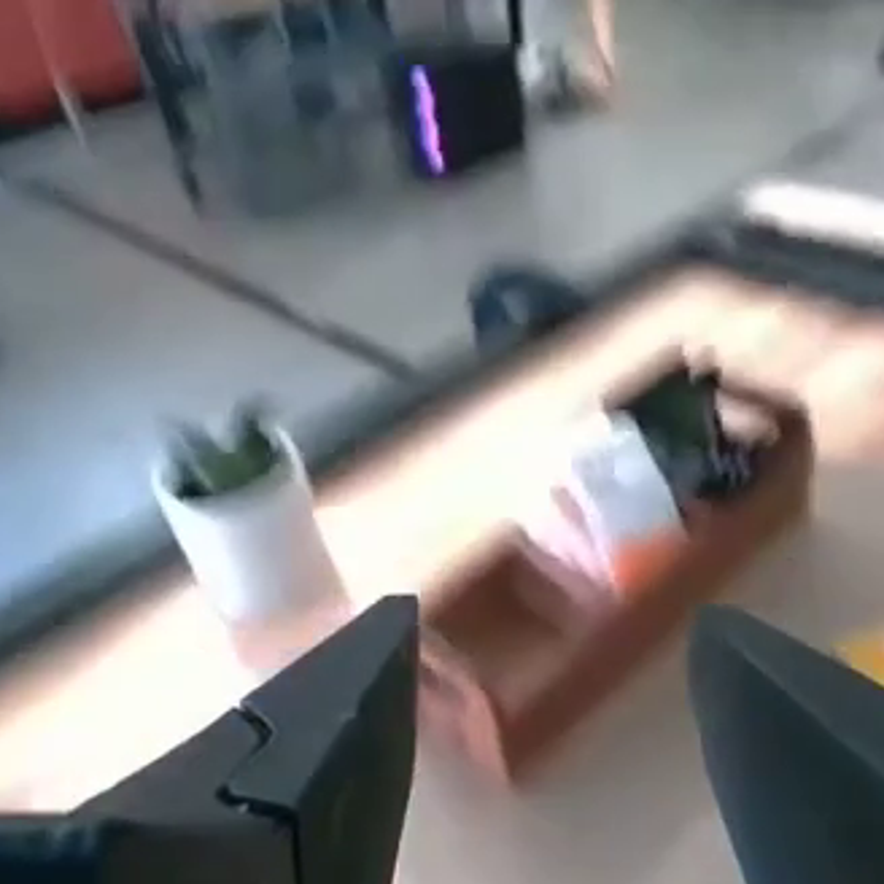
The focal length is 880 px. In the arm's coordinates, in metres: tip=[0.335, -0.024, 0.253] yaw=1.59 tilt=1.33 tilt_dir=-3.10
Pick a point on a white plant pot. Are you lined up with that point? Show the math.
White plant pot: pixel (246, 513)
Going straight down, the gripper lands: below the picture
Gap right in the picture ≈ -0.151 m
Gap up in the picture ≈ 0.290 m
Picture right, in the arm's axes = (cos(yaw), sin(yaw)) = (cos(1.59), sin(1.59)) = (-0.019, 1.000)
Picture up, in the arm's axes = (-sin(yaw), cos(yaw)) = (-1.000, -0.019)
Move = gap right · picture right + gap up · picture up = -0.151 · (-0.019, 1.000) + 0.290 · (-1.000, -0.019) = (-0.287, -0.157) m
Goal = tip + move = (0.335, -0.024) + (-0.287, -0.157) = (0.048, -0.181) m
Length of the move = √((-0.287)² + (-0.157)²) = 0.327 m
Lined up (within 0.02 m)? 0.327 ≥ 0.02, so no
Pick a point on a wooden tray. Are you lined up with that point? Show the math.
Wooden tray: pixel (626, 583)
Going straight down, the gripper lands: below the picture
Gap right in the picture ≈ 0.039 m
Gap up in the picture ≈ 0.236 m
Picture right, in the arm's axes = (cos(yaw), sin(yaw)) = (cos(1.59), sin(1.59)) = (-0.019, 1.000)
Picture up, in the arm's axes = (-sin(yaw), cos(yaw)) = (-1.000, -0.019)
Move = gap right · picture right + gap up · picture up = 0.039 · (-0.019, 1.000) + 0.236 · (-1.000, -0.019) = (-0.237, 0.035) m
Goal = tip + move = (0.335, -0.024) + (-0.237, 0.035) = (0.098, 0.011) m
Length of the move = √((-0.237)² + 0.035²) = 0.240 m
Lined up (within 0.02 m)? 0.240 ≥ 0.02, so no
